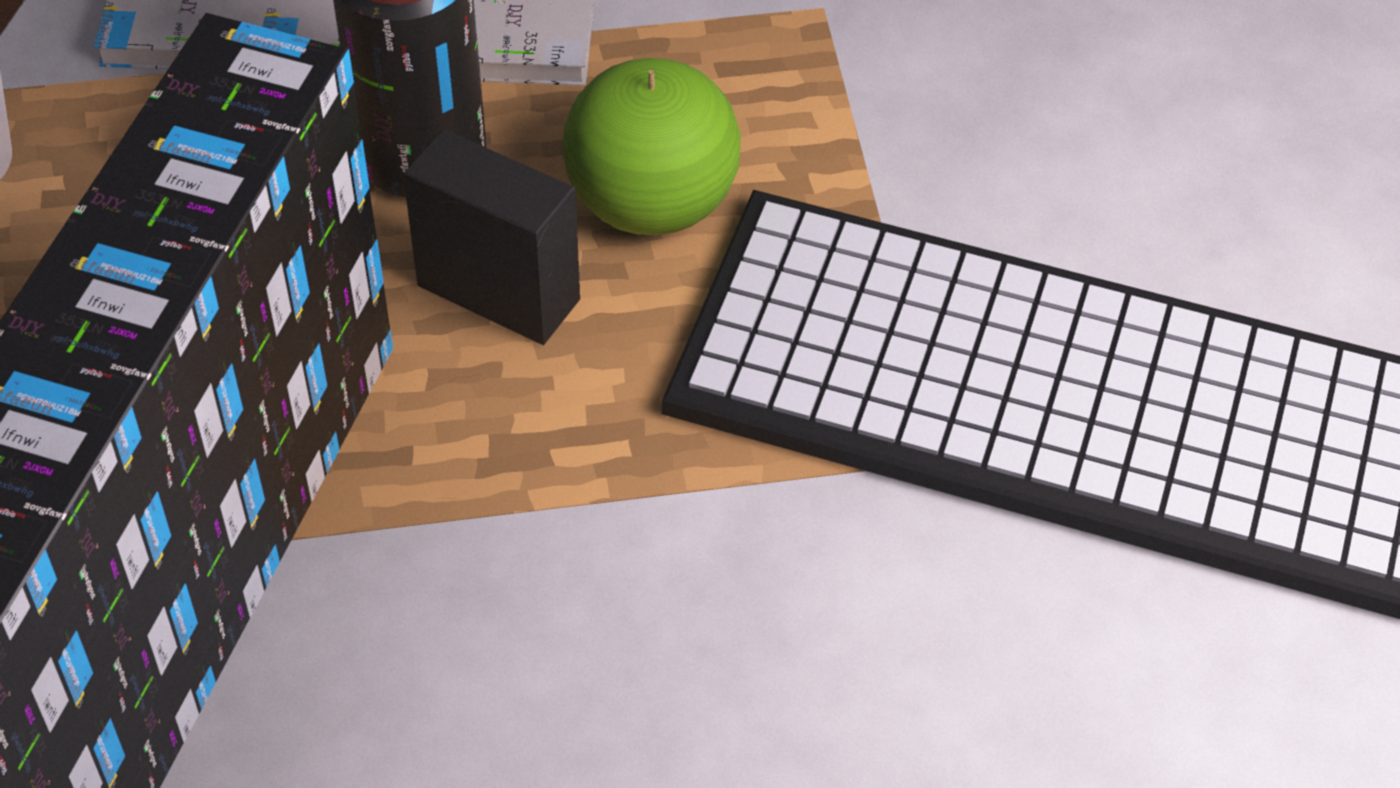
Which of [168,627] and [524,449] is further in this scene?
[524,449]

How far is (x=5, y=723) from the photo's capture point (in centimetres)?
75.7

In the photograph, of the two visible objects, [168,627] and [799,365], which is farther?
[799,365]

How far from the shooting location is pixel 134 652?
84.5 cm

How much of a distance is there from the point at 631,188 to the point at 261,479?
0.218 metres

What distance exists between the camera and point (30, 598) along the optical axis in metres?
0.750

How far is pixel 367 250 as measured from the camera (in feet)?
3.183

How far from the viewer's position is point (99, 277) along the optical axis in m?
0.819

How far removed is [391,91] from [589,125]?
0.089 metres

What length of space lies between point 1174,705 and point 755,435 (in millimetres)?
210

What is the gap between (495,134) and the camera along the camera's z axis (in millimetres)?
1118

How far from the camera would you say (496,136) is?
3.664 feet

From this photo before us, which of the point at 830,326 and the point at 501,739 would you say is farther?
the point at 830,326

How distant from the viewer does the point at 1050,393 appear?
101.0 centimetres

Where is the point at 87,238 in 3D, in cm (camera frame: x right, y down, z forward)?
(-21.8, -5.5, 82.9)

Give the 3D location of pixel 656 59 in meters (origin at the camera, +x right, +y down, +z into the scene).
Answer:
(-0.020, -0.151, 1.053)

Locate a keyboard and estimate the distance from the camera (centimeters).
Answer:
(1055, 398), 100.5 centimeters

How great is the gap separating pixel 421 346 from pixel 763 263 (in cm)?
15.8
